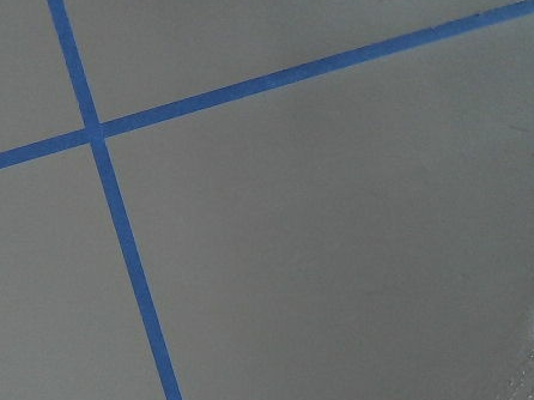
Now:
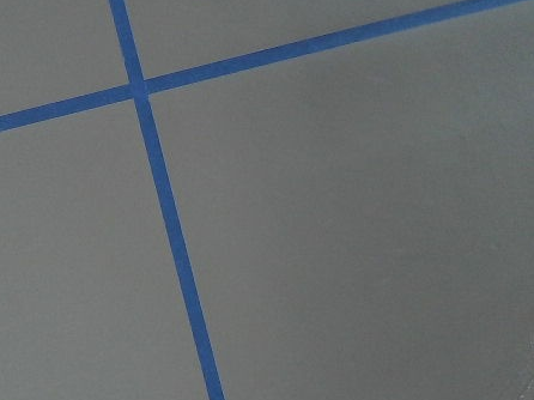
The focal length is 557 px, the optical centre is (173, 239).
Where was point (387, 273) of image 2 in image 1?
[354, 309]
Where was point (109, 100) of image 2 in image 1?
[65, 145]
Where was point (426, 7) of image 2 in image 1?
[383, 38]
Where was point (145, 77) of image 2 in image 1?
[101, 120]
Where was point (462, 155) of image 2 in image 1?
[425, 186]
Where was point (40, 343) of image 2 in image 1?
[5, 396]
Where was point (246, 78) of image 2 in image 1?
[203, 117]
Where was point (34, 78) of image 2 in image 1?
out of view
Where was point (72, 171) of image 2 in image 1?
[30, 220]
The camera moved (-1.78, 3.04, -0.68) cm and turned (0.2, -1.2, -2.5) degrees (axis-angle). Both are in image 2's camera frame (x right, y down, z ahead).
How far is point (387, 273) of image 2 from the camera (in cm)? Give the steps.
Same point in image 1: (354, 309)
Lens distortion: small
Without the rotation = (354, 309) rotated by (-0.2, 1.2, 2.5) degrees = (364, 320)
Shift in y = 320 - 273 = 47 px
Pixels from centre = 320 - 239 = 81 px
Depth = (focal length × move down - pixels from centre × move ahead) / shift = (557 × 3.04 - 81 × (-0.68)) / 47 = (1693.28 - (-55.08)) / 47 = 1748.36 / 47 = 37.2 cm
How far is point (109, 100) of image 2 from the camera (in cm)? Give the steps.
Same point in image 1: (65, 145)
Lens distortion: small
Without the rotation = (65, 145) rotated by (-0.2, 1.2, 2.5) degrees = (81, 143)
Shift in y = 143 - 100 = 43 px
Pixels from centre = 143 - 239 = -96 px
Depth = (focal length × move down - pixels from centre × move ahead) / shift = (557 × 3.04 - (-96) × (-0.68)) / 43 = (1693.28 - 65.28) / 43 = 1628 / 43 = 37.9 cm
